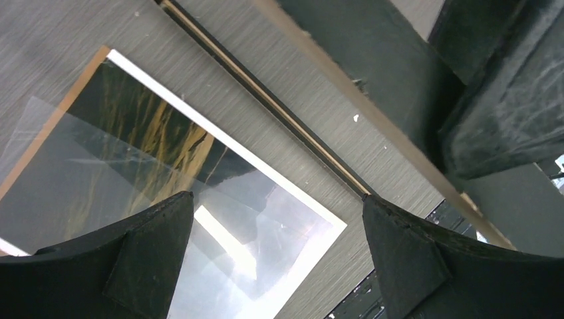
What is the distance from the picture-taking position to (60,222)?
37.6cm

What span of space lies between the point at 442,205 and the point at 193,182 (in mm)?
378

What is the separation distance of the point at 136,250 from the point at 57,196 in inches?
14.78

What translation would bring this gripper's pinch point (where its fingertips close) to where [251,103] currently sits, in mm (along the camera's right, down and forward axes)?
(-39, -97, 243)

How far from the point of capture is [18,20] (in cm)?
34.3

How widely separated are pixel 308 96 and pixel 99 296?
360 mm

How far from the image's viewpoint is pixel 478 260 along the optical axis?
0.204ft

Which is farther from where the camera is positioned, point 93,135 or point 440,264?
point 93,135

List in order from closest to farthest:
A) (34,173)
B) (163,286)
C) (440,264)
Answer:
(440,264), (163,286), (34,173)

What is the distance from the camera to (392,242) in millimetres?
110

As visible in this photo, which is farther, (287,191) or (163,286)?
(287,191)

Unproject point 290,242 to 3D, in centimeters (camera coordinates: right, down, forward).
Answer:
(1.2, 11.9, 41.8)

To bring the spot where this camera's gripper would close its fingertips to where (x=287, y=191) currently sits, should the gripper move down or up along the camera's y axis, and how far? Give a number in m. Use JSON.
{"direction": "down", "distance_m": 0.024}

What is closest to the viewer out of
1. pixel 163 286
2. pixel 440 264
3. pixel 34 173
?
pixel 440 264

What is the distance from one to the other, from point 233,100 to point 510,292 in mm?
368

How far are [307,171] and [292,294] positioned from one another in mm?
189

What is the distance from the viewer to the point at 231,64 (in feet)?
1.25

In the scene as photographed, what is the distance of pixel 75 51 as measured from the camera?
1.164 ft

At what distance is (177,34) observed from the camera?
1.210 ft

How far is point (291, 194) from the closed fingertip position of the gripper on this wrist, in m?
0.26

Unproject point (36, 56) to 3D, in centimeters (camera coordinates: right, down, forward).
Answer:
(-30.2, -12.9, 35.0)

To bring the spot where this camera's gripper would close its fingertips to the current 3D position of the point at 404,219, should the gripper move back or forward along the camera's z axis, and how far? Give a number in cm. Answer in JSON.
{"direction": "back", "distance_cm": 4.6}

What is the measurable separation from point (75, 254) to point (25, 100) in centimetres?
40.6

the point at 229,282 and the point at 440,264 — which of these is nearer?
the point at 440,264

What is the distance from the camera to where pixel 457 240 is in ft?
0.28

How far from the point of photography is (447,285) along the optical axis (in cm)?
7.3

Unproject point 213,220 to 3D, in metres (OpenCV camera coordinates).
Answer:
(-0.095, 0.083, 0.401)
